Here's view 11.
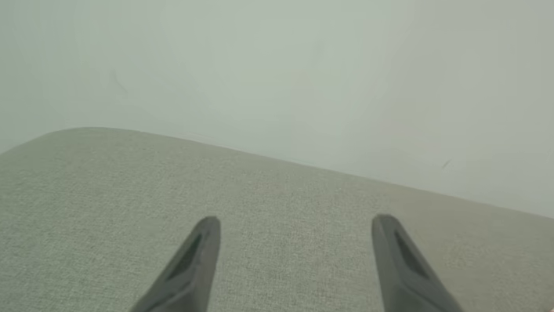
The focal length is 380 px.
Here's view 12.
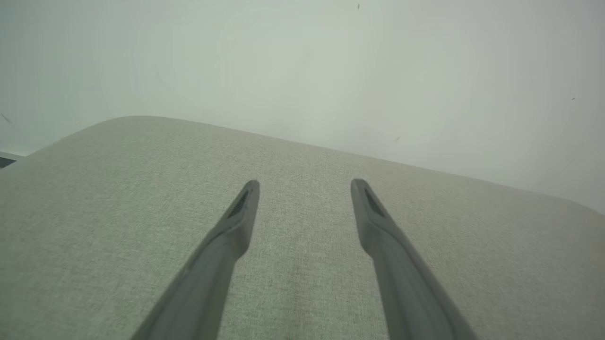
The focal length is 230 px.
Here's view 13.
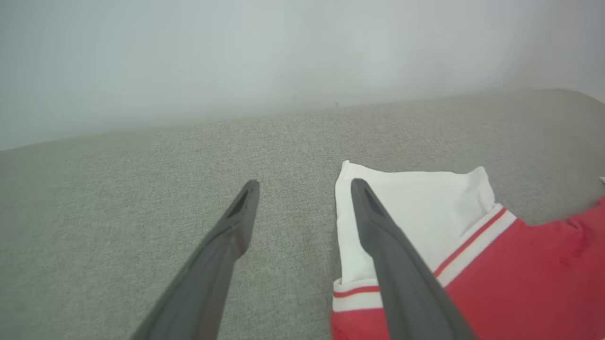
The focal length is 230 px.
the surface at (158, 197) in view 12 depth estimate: 22.6 centimeters
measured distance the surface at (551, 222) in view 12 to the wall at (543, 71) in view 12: 37.5 centimeters
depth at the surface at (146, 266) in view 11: 26.6 centimeters
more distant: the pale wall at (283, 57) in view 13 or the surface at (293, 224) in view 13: the pale wall at (283, 57) in view 13
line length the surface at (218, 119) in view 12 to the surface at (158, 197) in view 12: 37.6 centimeters
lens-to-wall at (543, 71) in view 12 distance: 48.0 centimeters
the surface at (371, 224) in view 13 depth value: 8.1 centimeters
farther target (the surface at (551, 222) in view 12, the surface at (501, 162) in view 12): the surface at (501, 162) in view 12
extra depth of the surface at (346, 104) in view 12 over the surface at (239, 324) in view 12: 38.6 centimeters
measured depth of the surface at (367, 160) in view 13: 24.0 centimeters
